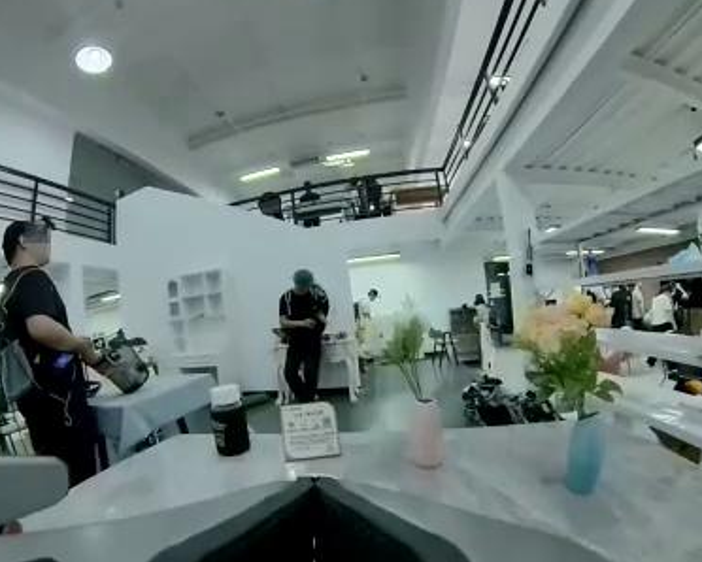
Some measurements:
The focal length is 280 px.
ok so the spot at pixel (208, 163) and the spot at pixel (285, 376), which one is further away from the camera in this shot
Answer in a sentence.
That would be the spot at pixel (208, 163).
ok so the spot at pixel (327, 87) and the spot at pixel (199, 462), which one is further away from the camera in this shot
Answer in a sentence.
That would be the spot at pixel (327, 87).
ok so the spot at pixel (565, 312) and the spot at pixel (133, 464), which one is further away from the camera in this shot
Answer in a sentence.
That would be the spot at pixel (133, 464).
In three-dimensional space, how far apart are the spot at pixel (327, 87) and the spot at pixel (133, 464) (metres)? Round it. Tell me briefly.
Roughly 6.4 meters.
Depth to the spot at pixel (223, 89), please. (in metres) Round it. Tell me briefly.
Somewhere near 4.7 meters.
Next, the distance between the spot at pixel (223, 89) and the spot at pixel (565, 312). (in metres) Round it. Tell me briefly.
About 6.3 meters apart.
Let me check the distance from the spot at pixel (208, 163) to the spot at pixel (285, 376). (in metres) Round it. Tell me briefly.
About 5.8 meters.
